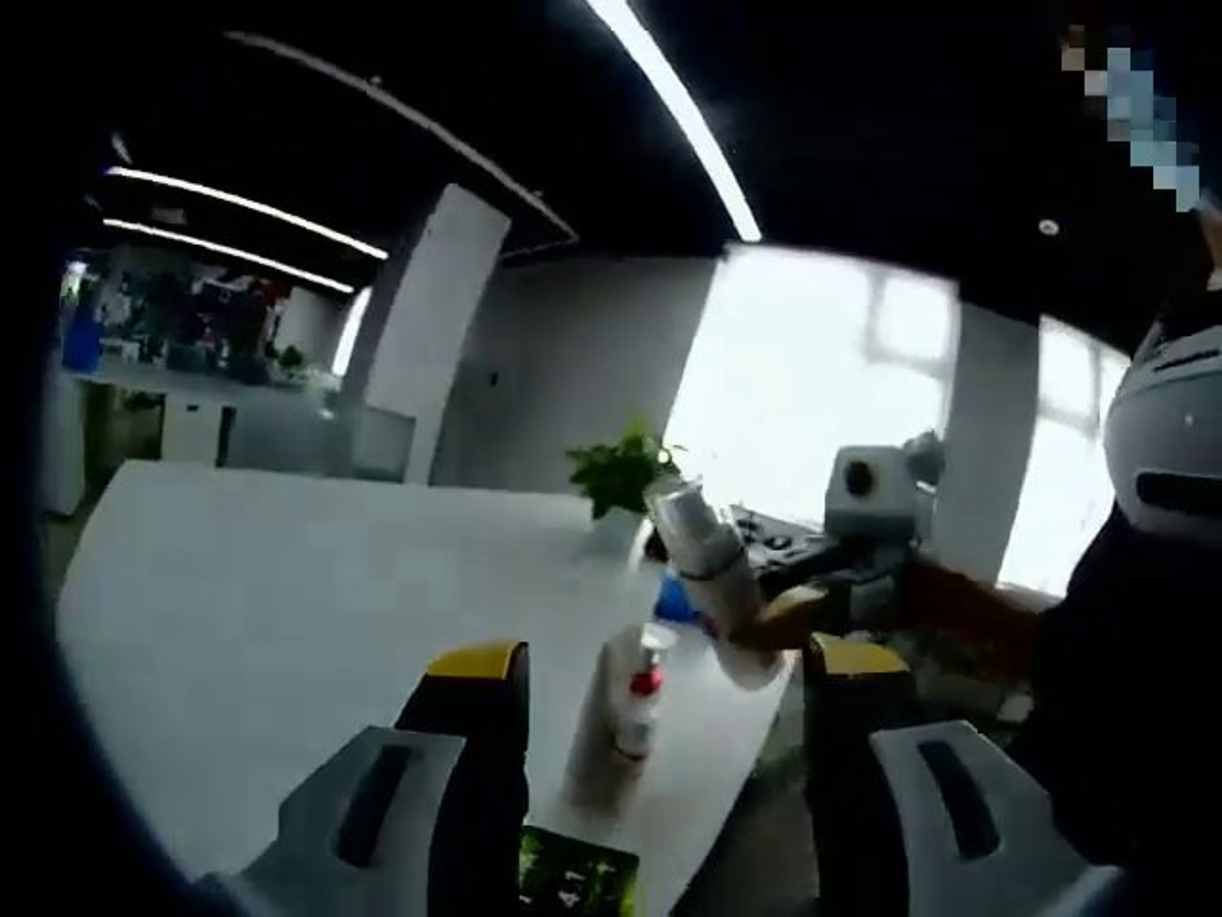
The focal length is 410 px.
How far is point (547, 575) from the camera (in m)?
0.801
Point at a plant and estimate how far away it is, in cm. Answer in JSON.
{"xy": [613, 476], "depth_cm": 111.1}
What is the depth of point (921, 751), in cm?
4.8
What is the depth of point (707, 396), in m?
2.578
